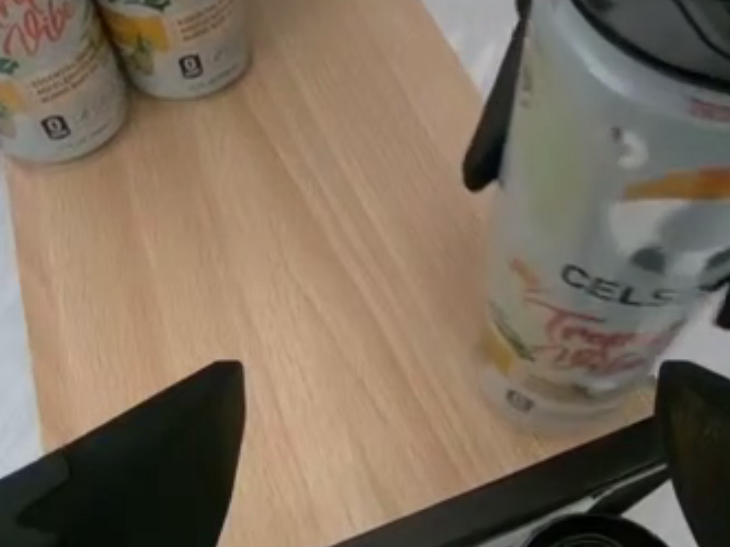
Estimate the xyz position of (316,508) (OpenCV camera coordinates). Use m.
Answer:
(-0.015, 0.072, 0.219)

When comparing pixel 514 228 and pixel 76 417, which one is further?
pixel 76 417

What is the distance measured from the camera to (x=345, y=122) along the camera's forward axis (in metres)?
0.30

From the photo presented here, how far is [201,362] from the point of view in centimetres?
24.5

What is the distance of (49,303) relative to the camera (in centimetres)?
25.8

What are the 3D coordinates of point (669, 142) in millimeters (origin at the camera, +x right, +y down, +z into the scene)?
(45, -19, 104)

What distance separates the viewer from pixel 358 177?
11.09 inches

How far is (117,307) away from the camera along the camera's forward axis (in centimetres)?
25.7

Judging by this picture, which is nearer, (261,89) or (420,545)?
(420,545)

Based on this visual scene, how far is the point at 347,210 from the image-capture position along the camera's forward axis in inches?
10.80

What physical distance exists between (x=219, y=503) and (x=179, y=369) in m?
0.15

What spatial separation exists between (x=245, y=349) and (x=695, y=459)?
175 millimetres

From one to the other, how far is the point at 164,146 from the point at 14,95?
60mm

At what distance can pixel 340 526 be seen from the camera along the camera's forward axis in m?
0.22

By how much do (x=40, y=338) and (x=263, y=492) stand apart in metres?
0.10

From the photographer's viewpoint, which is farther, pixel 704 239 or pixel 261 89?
pixel 261 89

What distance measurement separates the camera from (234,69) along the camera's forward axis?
0.30 meters

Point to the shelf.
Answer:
[296, 212]
